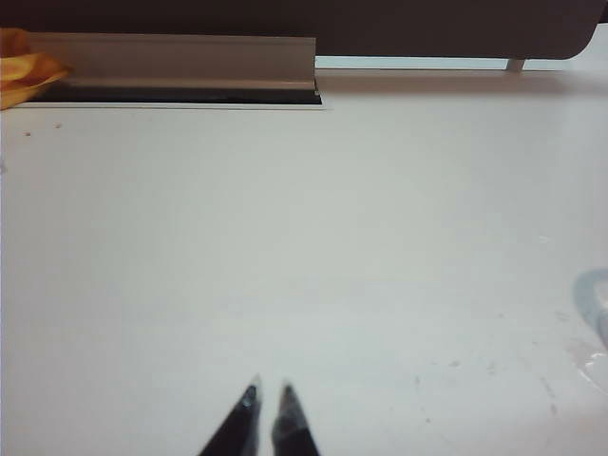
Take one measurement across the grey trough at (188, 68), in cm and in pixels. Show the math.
Actual span ≈ 32.7 cm
Opposite edges: (71, 68), (314, 70)
Span in pixels = √((314 - 71)² + (70 - 68)²) = 243 px
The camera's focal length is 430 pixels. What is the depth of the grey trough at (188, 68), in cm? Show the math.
Distance = focal length · actual span / span in pixels = 430 · 32.7 / 243 = 57.9 cm
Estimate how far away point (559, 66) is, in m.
0.688
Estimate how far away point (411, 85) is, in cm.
59.4
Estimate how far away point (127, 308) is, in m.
0.264
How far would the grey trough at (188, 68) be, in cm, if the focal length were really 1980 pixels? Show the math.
Distance = focal length · actual span / span in pixels = 1980 · 32.7 / 243 = 266.4 cm
